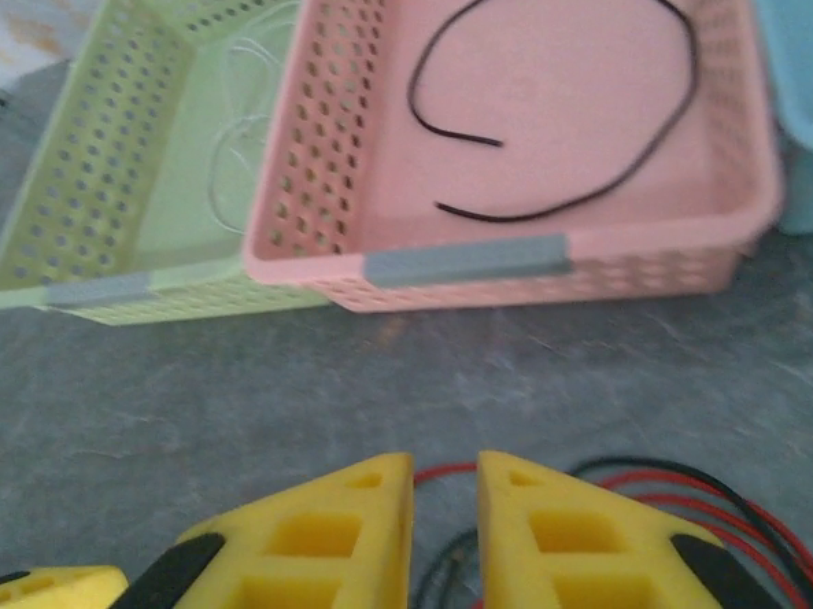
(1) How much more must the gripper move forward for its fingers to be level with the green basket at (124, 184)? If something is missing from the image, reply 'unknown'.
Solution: 0.328 m
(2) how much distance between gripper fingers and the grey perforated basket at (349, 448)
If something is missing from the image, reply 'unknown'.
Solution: unknown
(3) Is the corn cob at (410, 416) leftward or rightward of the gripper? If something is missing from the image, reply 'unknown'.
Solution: unknown
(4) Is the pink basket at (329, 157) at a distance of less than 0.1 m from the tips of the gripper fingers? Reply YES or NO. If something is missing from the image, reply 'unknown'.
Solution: NO
